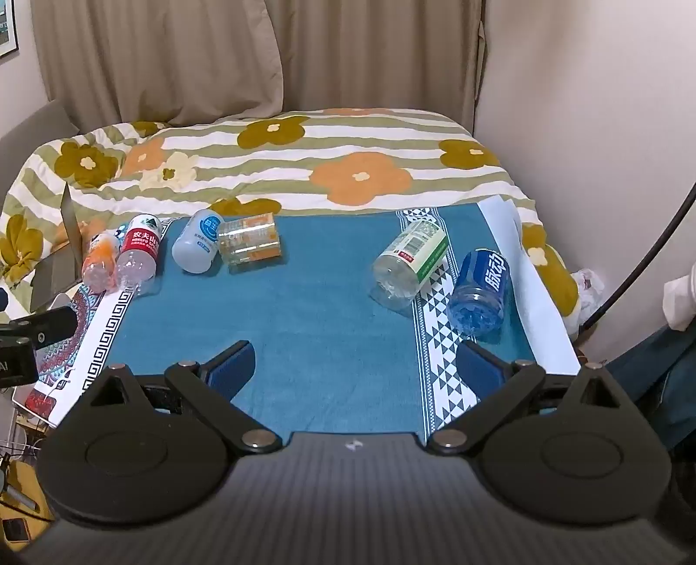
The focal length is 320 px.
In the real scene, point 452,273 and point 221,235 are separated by 0.30 m, point to point.
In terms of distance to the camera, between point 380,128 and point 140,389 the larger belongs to point 380,128.
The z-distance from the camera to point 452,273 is 0.40 m.
